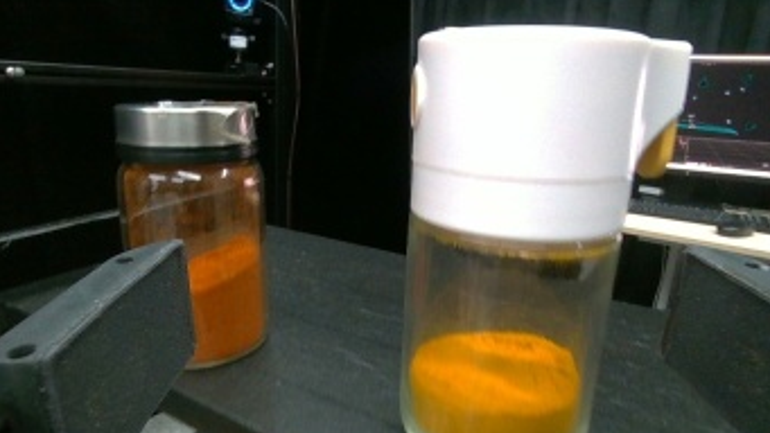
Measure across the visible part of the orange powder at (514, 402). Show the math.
Physical size: about 4.5 cm
Edges: (414, 402), (576, 402)
Size in pixels = 576 - 414 = 162 px
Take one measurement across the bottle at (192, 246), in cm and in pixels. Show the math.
Physical size: about 10.2 cm
Edges: (187, 101), (197, 367)
Size in pixels = sqrt((197 - 187)^2 + (367 - 101)^2) = 266 px
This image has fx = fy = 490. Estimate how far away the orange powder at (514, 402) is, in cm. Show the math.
Depth = focal length * physical size / size in pixels = 490 * 4.5 / 162 = 13.6 cm
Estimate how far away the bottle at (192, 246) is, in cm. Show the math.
Depth = focal length * physical size / size in pixels = 490 * 10.2 / 266 = 18.8 cm
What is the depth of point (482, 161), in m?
0.115
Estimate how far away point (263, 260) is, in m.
0.209
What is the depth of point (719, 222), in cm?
132.2
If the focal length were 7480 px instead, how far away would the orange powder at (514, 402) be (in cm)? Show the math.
Depth = focal length * physical size / size in pixels = 7480 * 4.5 / 162 = 207.8 cm
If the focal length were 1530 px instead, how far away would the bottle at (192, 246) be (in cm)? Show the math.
Depth = focal length * physical size / size in pixels = 1530 * 10.2 / 266 = 58.7 cm
